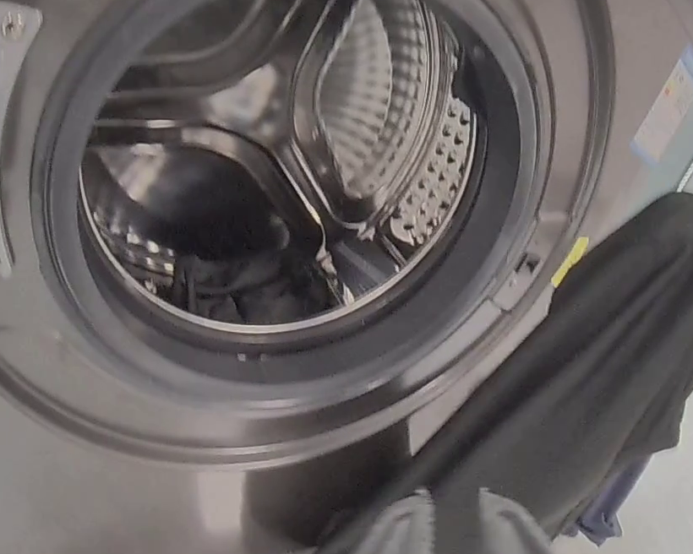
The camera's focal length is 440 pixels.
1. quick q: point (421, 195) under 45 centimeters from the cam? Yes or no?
no
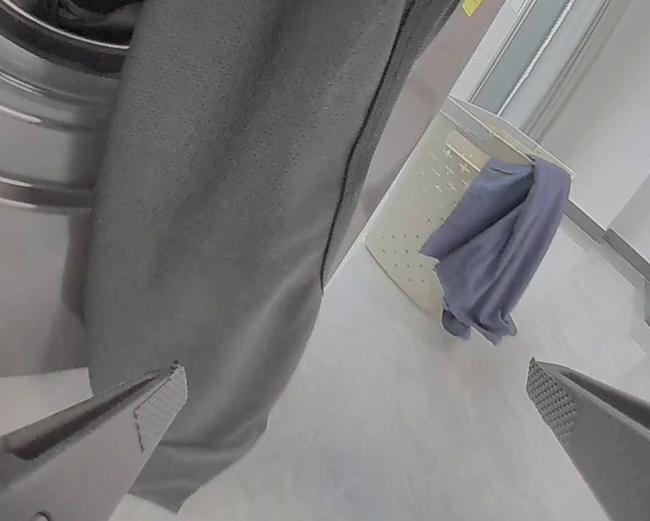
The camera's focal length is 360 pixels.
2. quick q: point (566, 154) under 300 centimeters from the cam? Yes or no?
yes
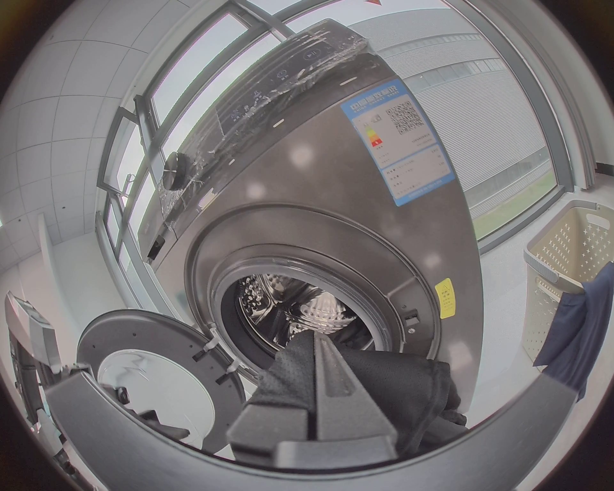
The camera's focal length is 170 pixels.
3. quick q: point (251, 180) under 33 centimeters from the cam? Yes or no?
yes
